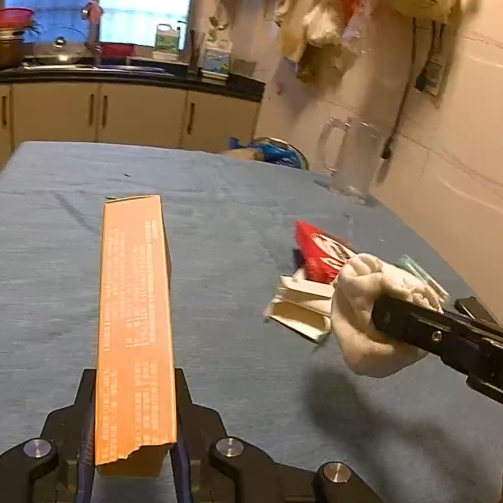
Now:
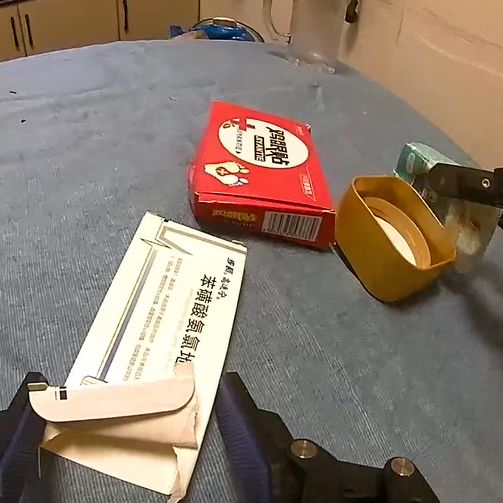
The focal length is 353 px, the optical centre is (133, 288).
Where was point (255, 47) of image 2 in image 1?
[306, 176]
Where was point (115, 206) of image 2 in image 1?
[221, 280]
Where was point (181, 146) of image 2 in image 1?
[260, 250]
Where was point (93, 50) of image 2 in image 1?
[183, 155]
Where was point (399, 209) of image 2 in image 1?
hidden
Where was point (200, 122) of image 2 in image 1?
[270, 234]
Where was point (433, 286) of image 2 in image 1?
hidden
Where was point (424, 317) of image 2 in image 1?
[404, 373]
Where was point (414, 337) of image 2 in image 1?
[397, 382]
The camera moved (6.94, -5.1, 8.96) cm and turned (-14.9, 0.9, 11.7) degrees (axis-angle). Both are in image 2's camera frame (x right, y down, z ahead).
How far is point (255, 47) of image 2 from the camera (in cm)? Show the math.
In image 1: (306, 176)
Lens distortion: too large to triangulate
Estimated depth ≈ 43.8 cm
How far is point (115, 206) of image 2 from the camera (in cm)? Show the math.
In image 1: (221, 280)
Lens distortion: small
Without the rotation = (221, 280) rotated by (14.9, -0.9, -11.7) degrees = (206, 168)
Disparity in x = 206 - 115 = 91 px
Pixels from centre = 206 - 133 = 73 px
Depth = (focal length * move right - pixels from centre * move ahead) / disparity = (353 * 6.94 - 73 * 8.96) / 91 = (2449.82 - 654.08) / 91 = 1795.74 / 91 = 19.7 cm
